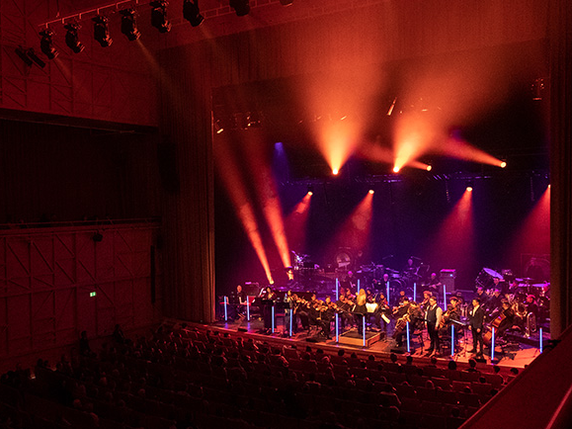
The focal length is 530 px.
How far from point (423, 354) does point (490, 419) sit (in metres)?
13.8

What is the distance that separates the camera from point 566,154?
1319 cm

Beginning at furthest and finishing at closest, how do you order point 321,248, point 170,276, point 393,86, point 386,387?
point 321,248 → point 170,276 → point 393,86 → point 386,387

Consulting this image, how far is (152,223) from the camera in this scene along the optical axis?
2032cm

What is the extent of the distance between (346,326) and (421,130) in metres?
7.62

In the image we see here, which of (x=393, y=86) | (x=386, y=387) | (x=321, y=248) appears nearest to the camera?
(x=386, y=387)

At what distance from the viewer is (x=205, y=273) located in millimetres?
19354

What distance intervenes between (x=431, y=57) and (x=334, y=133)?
581 cm

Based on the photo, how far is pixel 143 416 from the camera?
885cm

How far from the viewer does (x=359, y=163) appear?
2138 cm

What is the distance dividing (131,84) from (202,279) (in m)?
7.69

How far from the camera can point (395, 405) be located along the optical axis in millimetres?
9160

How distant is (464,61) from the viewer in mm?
15463

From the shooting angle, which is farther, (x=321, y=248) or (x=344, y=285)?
(x=321, y=248)

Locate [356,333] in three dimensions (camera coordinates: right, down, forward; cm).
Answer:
(219, 372, 1657)

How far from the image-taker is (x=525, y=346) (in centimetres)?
1500

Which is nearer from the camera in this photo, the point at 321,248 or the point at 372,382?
the point at 372,382

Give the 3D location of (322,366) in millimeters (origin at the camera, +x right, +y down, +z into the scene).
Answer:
(823, 3417, 11931)

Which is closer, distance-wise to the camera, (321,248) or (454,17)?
(454,17)

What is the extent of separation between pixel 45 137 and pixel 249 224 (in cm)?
875

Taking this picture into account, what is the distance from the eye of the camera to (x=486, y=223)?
21.8m

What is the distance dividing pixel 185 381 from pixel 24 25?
12298 millimetres

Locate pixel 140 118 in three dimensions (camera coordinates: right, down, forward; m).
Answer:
(-5.48, -3.63, 19.96)
